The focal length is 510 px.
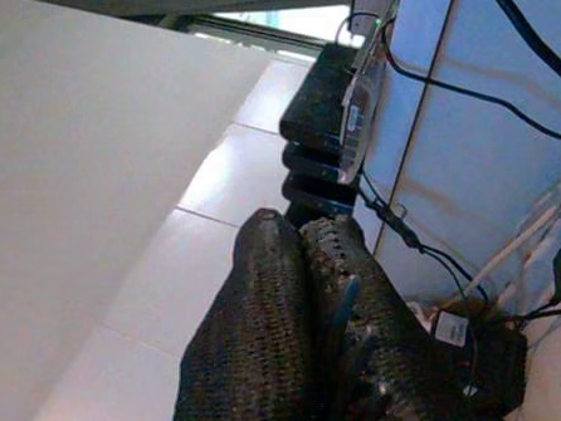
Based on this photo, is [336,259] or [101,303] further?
[101,303]

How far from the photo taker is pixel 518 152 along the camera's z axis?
1.505 feet

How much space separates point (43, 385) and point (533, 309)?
29.30 inches

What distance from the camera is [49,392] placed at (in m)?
0.816

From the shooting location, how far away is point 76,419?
800 mm

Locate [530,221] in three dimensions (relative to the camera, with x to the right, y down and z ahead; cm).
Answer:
(25.1, 1.1, 51.1)

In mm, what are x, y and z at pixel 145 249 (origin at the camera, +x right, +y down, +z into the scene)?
(-257, 74, 941)

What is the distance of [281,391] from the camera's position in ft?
0.188

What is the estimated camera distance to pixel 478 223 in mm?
545

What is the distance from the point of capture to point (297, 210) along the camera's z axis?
2.477 feet

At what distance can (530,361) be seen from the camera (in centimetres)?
58.3

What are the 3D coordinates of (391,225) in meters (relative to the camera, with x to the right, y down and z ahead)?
(0.111, 0.015, 0.505)

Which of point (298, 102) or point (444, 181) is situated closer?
point (444, 181)

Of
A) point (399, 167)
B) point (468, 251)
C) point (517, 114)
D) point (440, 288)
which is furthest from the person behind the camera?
point (440, 288)

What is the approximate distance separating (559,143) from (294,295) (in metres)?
0.442

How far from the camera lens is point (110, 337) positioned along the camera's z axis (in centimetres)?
86.0

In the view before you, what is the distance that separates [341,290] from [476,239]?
0.538 m

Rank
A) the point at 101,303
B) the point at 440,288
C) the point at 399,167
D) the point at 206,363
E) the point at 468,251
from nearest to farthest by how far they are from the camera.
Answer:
the point at 206,363
the point at 399,167
the point at 468,251
the point at 440,288
the point at 101,303

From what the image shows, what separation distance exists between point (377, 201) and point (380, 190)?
2.3 centimetres

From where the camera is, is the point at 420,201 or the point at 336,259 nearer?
the point at 336,259

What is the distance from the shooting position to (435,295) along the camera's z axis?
67.7cm

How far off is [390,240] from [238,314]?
1.911 feet

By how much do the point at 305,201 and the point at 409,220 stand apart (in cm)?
15.9
